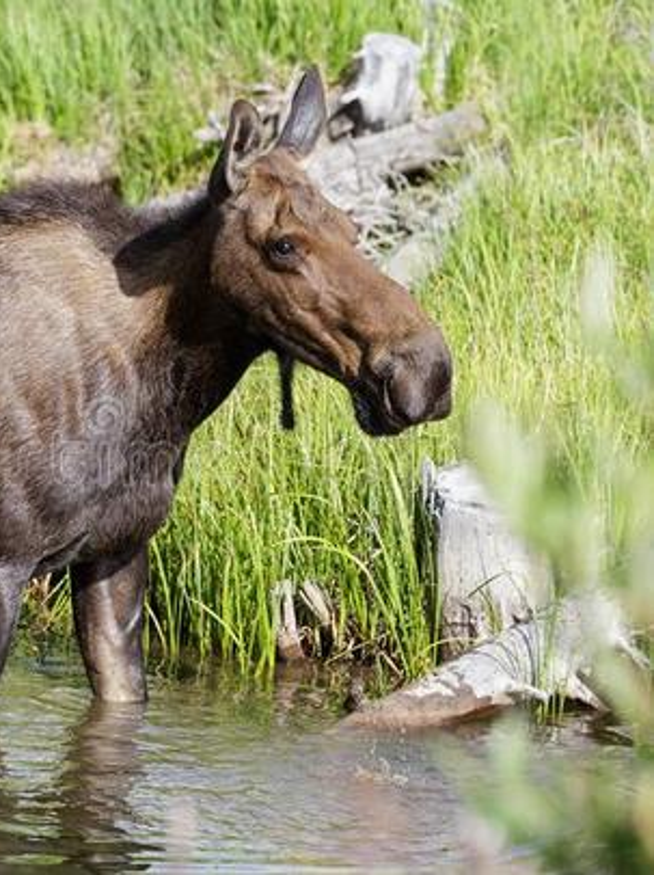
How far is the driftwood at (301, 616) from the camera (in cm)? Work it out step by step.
Opposite edges: (306, 580), (305, 661)
Physical size ≈ 25.6 cm
Apparent size = √((306 − 305)² + (661 − 580)²) = 81 px
Focal length ≈ 4850 px
Depth = focal length × physical size / apparent size = 4850 × 25.6 / 81 = 1532.8 cm
